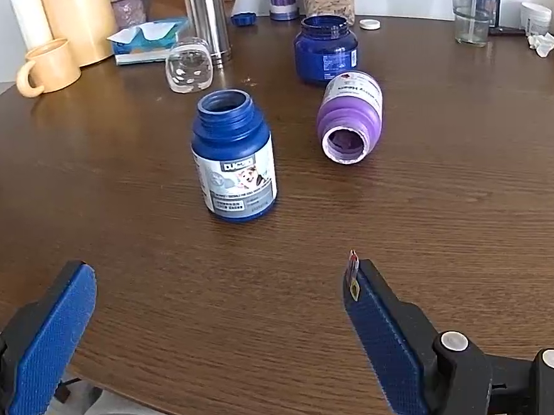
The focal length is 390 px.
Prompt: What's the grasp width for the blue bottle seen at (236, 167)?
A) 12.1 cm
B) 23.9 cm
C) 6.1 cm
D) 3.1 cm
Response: C)

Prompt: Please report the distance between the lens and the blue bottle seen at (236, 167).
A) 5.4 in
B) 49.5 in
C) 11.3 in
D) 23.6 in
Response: C)

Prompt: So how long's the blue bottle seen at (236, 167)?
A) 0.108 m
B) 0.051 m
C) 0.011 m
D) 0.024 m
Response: A)

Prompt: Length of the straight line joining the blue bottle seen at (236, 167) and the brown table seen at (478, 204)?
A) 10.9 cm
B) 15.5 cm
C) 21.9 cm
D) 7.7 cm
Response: C)

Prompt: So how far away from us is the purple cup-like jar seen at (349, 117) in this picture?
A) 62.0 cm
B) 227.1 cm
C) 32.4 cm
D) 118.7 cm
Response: C)

